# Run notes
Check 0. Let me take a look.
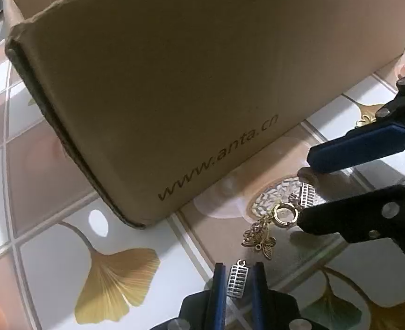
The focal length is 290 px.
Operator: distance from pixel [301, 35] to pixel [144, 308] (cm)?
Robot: 13.9
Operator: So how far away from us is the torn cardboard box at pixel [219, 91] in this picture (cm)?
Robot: 10.5
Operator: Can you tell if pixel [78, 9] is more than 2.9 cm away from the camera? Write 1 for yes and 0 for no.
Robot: 1
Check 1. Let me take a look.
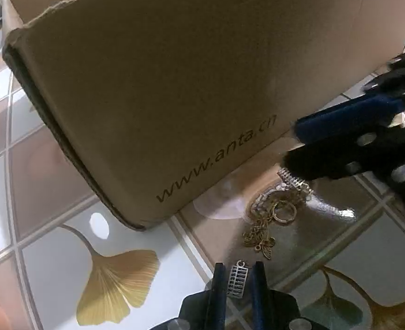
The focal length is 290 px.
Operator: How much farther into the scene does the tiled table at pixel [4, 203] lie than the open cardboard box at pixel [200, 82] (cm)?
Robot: 7.2
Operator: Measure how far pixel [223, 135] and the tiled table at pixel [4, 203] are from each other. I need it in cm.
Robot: 16.2
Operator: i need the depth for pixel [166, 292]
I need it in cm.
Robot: 12.3
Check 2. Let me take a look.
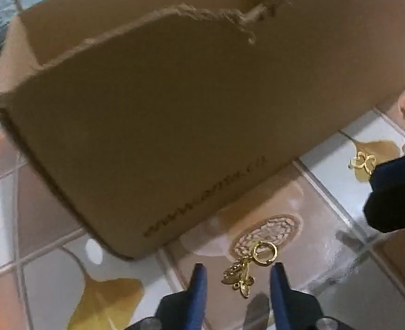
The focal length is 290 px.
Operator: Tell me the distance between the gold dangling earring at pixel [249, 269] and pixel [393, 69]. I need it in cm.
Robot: 18.1
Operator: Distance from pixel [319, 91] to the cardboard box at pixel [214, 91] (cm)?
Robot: 6.9
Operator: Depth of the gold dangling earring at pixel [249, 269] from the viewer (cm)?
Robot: 13.6
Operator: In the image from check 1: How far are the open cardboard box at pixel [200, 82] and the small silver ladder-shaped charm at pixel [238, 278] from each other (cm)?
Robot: 8.5
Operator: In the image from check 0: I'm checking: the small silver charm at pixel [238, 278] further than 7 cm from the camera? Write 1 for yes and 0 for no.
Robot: 1
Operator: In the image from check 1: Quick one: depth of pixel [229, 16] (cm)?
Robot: 8.4
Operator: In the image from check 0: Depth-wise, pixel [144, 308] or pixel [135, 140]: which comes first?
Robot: pixel [135, 140]
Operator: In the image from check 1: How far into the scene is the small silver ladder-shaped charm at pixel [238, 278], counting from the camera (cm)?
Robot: 12.1
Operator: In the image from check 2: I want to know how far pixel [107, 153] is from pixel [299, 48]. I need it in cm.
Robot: 8.7
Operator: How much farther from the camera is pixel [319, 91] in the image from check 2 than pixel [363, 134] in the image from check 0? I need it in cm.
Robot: 2.5
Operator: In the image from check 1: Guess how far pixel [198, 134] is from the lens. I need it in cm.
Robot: 11.7
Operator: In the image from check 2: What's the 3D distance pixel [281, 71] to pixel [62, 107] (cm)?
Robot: 8.6
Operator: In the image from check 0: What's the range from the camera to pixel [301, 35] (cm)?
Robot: 10.9
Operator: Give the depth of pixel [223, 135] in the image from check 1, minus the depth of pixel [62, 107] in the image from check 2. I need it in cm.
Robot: 5.4
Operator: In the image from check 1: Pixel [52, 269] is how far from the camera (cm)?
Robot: 13.6
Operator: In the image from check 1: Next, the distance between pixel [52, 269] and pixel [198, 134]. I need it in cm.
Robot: 10.7
